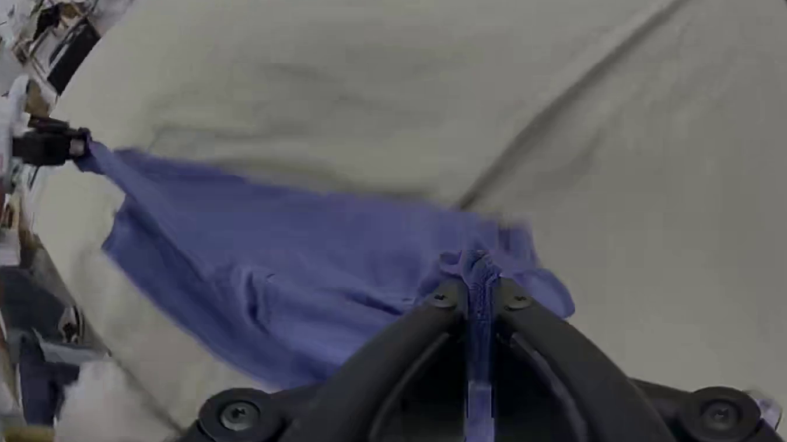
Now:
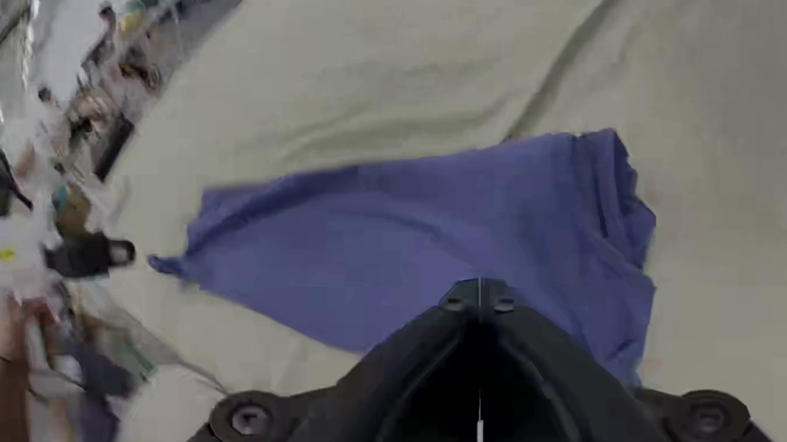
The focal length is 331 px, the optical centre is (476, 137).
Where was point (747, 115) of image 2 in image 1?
[696, 268]
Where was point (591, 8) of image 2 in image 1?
[574, 68]
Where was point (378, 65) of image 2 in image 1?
[314, 69]
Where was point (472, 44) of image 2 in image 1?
[421, 77]
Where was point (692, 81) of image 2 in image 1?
[653, 209]
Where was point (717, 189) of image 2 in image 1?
[626, 352]
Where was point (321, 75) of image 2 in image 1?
[255, 59]
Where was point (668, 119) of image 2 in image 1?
[608, 255]
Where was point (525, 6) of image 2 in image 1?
[499, 39]
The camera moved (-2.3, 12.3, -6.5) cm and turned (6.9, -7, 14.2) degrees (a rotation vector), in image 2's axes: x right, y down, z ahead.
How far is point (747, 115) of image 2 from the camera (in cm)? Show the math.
In image 1: (696, 268)
Lens distortion: too large to triangulate
Estimated depth ~ 28.7 cm
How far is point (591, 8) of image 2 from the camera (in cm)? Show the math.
In image 1: (574, 68)
Lens distortion: too large to triangulate
Estimated depth ~ 46.4 cm
